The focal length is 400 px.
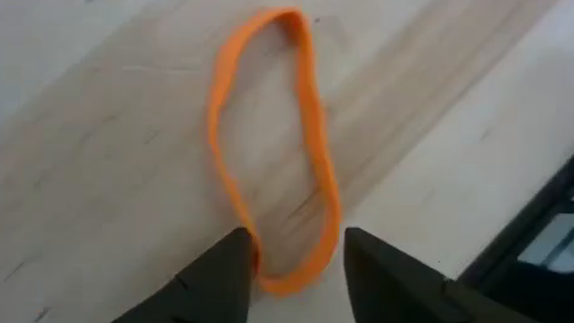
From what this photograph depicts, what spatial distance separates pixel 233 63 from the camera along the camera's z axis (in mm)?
92

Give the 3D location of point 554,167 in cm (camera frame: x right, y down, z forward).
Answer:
(10.5, 0.2, 16.2)

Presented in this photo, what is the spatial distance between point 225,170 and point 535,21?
0.368ft

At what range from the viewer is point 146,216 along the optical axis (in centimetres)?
9.3

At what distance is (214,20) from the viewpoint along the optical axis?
8.8 cm

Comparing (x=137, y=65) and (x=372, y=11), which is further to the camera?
(x=372, y=11)

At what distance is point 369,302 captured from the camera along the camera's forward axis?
0.09 meters

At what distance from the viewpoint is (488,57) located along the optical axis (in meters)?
0.13

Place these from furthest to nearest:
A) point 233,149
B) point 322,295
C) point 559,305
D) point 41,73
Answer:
point 559,305 → point 322,295 → point 233,149 → point 41,73

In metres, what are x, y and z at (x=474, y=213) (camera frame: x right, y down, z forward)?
(0.068, 0.019, 0.148)

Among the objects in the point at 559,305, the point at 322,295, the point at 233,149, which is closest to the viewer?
the point at 233,149

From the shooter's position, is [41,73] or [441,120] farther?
[441,120]

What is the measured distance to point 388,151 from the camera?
0.396ft

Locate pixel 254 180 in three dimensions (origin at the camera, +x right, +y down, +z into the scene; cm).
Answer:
(-0.8, 0.5, 10.3)

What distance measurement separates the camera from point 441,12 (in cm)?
11.6

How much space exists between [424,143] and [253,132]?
0.06 meters

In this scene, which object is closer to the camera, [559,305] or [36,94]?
[36,94]

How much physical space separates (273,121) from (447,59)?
5.8 centimetres

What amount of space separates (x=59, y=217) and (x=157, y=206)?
21mm

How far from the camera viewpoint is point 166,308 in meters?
0.06

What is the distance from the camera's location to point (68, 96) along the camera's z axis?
0.08 metres

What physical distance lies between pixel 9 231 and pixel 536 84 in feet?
0.53
